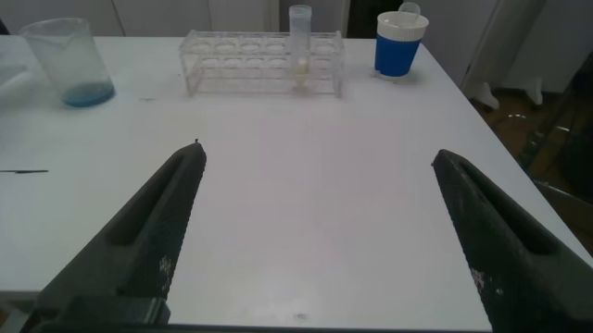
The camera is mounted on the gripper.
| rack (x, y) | (x=240, y=64) |
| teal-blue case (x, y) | not in frame |
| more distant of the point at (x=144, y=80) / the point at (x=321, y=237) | the point at (x=144, y=80) |
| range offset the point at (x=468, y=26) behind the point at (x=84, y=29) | 99 cm |
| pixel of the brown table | brown table not visible |
